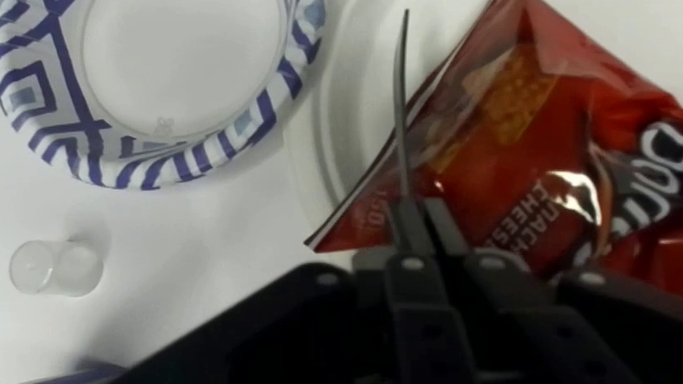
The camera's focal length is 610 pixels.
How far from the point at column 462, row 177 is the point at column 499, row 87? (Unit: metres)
0.03m or so.
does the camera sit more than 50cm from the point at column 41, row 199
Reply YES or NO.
NO
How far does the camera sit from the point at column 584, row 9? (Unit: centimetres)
The depth is 25cm.
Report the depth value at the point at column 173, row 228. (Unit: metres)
I'd estimate 0.27m.
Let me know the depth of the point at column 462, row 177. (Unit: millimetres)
Somewhere near 187mm.
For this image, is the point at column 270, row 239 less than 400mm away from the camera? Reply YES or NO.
YES
